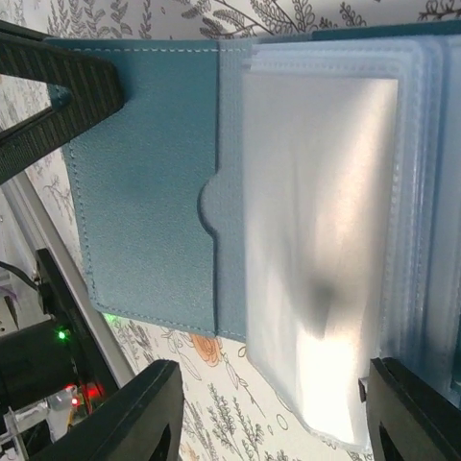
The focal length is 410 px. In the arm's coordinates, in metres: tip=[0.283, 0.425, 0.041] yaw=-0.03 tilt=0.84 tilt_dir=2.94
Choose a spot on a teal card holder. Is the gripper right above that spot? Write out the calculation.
Teal card holder: pixel (155, 162)
Where the gripper would land: (323, 355)
Error right in the picture ≈ -0.073 m
Error up in the picture ≈ 0.042 m
Picture right, in the arm's axes = (cos(yaw), sin(yaw)) = (cos(-0.03), sin(-0.03)) = (1.000, -0.030)
Picture up, in the arm's axes = (-sin(yaw), cos(yaw)) = (0.030, 1.000)
Move = error right × picture right + error up × picture up = -0.073 × (1.000, -0.030) + 0.042 × (0.030, 1.000) = (-0.072, 0.044) m
New position = tip + move = (0.283, 0.425) + (-0.072, 0.044) = (0.211, 0.469) m
Distance to move = √((-0.072)² + 0.044²) = 0.084 m
Lined up (within 0.02 m)? 0.084 ≥ 0.02, so no
